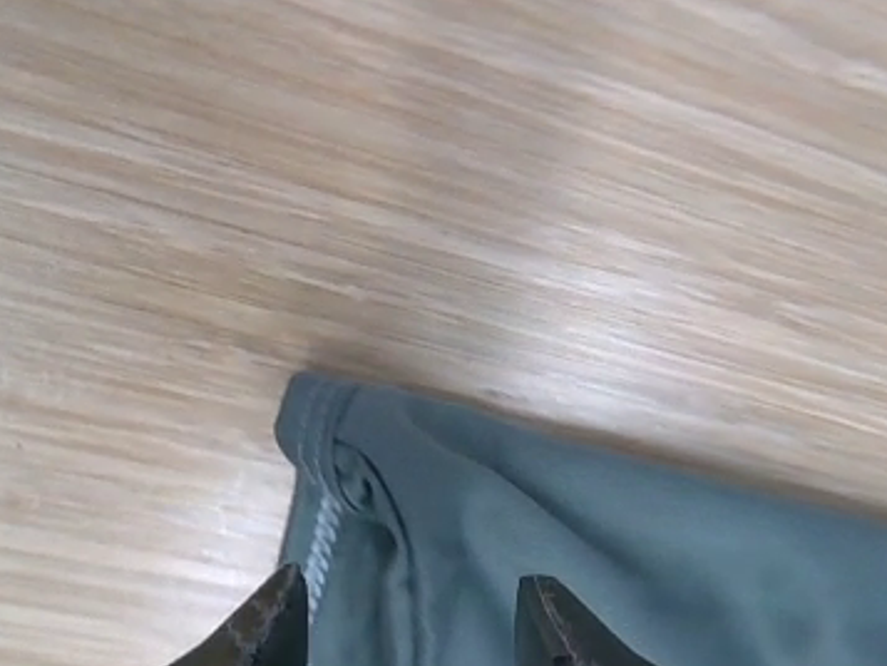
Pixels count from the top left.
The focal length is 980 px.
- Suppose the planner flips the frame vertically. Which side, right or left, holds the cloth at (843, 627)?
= right
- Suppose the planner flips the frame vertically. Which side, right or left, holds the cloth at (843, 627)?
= right
